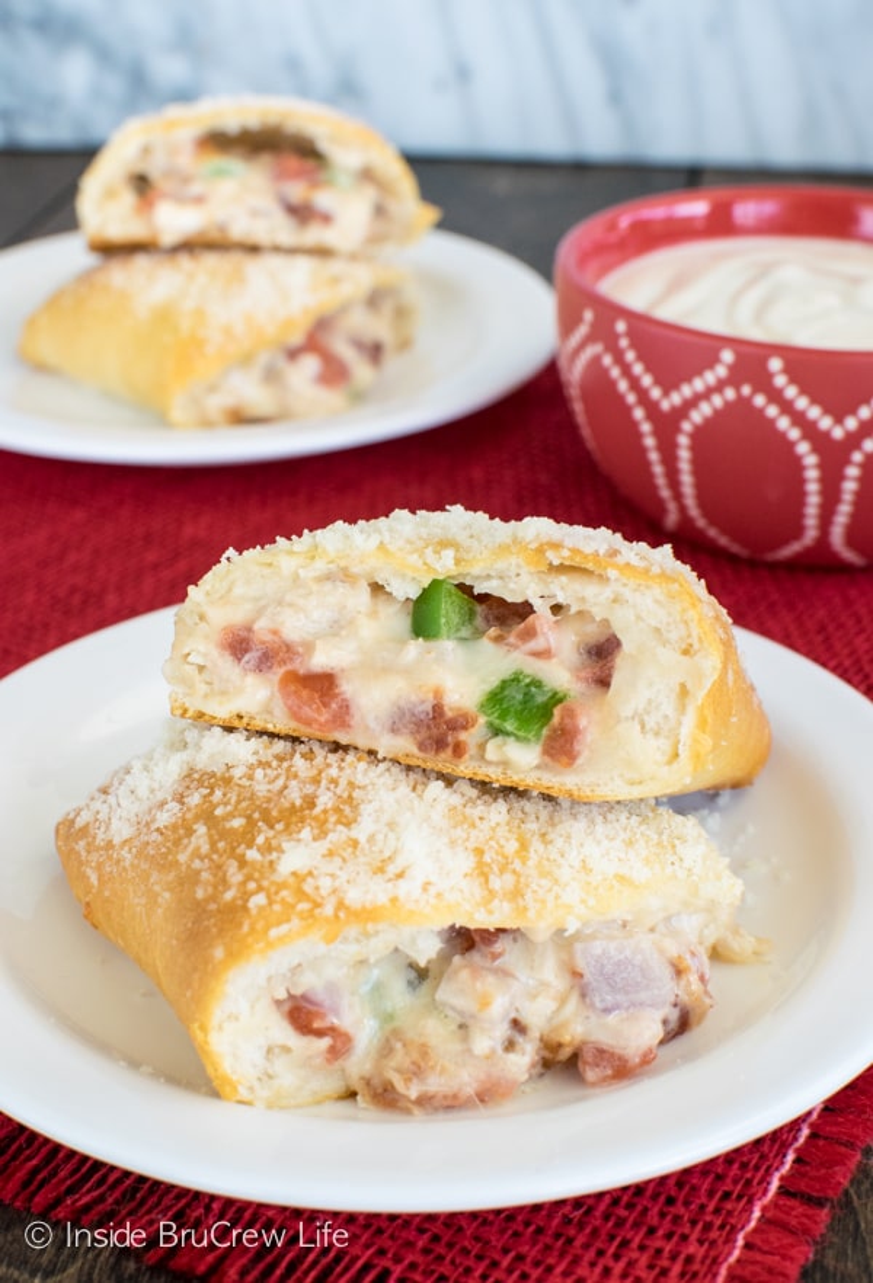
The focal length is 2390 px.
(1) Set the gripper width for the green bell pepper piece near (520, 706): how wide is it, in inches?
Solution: 0.6 in
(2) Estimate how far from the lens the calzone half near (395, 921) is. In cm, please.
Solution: 37.4 cm
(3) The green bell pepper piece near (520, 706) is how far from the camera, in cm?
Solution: 41.9 cm
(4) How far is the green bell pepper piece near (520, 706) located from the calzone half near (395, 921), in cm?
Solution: 5.9 cm
